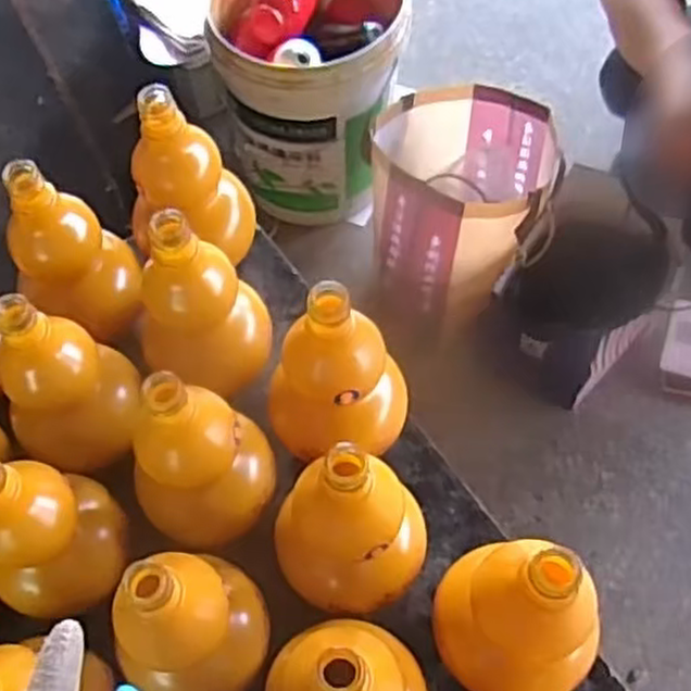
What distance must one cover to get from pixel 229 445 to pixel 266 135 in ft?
3.555

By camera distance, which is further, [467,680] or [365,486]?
[467,680]

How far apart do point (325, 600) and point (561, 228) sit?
110.2 cm

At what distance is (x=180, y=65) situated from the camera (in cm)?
168.2

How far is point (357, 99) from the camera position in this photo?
136.5 centimetres

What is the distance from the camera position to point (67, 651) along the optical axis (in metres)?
0.349

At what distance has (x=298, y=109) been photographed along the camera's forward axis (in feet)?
4.600

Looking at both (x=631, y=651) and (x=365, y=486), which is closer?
(x=365, y=486)

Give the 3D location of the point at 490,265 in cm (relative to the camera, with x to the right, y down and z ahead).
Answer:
(22.6, -12.1, 131.8)

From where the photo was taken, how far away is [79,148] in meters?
1.463

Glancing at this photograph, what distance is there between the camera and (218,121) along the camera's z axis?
1864mm

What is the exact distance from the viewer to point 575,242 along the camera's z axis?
4.833 ft

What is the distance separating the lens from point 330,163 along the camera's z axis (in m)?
1.504

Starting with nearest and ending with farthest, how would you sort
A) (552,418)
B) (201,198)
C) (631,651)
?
(201,198), (631,651), (552,418)

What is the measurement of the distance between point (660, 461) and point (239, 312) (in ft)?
3.225

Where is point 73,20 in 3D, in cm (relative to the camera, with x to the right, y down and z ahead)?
(-48.1, -56.5, 144.4)

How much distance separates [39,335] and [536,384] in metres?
1.025

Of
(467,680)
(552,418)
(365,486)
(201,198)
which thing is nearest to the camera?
(365,486)

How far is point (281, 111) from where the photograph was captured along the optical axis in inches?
55.05

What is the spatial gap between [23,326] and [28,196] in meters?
0.117

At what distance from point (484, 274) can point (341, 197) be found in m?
0.408

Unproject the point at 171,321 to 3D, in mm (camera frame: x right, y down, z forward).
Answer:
(-130, -17, 590)

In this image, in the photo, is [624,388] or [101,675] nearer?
[101,675]
